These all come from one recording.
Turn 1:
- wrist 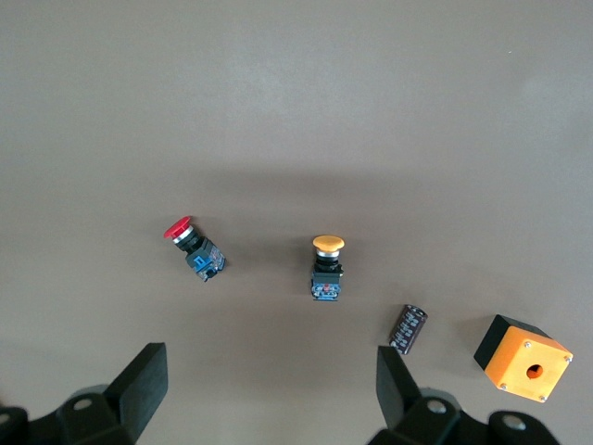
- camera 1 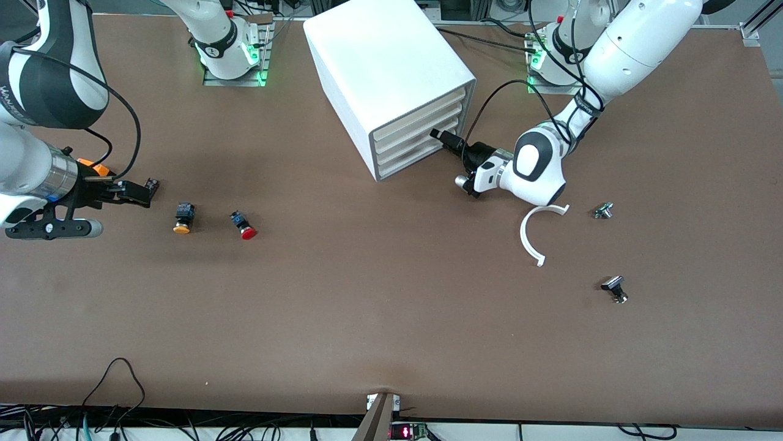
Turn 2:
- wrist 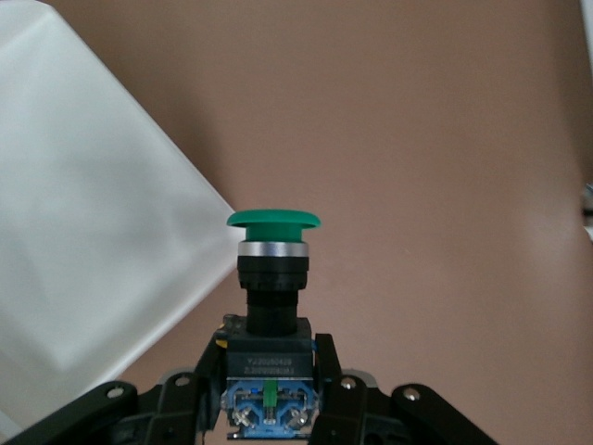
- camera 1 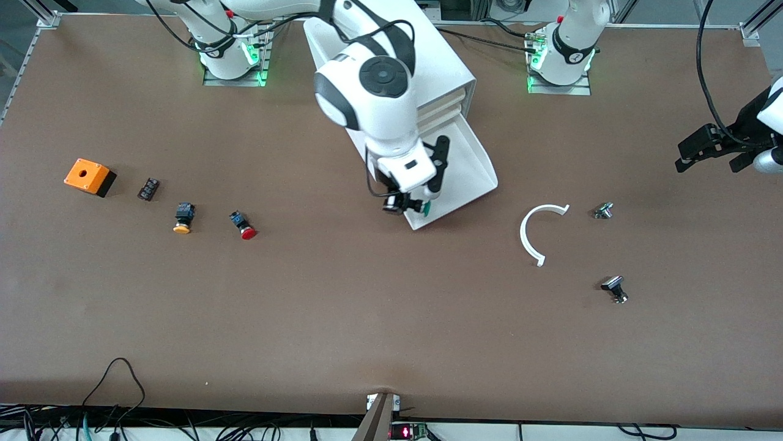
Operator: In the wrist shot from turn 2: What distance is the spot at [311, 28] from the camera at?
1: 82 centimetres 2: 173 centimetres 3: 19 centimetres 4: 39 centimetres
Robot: 4
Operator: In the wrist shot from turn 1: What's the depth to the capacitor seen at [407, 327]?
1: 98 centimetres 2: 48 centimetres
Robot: 2
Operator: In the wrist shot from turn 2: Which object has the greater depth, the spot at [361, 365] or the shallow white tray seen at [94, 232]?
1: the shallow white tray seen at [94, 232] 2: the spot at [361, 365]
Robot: 2
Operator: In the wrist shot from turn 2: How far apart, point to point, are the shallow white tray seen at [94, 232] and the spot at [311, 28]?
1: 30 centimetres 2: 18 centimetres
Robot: 1
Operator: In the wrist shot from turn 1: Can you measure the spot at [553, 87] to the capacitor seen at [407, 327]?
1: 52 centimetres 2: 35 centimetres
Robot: 2
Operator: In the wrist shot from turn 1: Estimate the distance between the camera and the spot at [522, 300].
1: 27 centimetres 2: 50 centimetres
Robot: 2
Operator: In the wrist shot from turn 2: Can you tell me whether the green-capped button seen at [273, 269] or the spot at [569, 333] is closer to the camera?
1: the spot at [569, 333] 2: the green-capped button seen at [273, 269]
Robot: 2
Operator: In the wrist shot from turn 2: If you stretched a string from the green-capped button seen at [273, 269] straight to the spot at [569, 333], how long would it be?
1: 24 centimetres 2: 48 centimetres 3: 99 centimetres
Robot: 2
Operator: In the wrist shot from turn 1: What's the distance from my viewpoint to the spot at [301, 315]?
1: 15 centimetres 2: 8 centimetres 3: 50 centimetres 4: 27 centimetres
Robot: 3
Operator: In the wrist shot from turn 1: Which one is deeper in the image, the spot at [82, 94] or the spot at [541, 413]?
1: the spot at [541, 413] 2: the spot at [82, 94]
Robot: 1
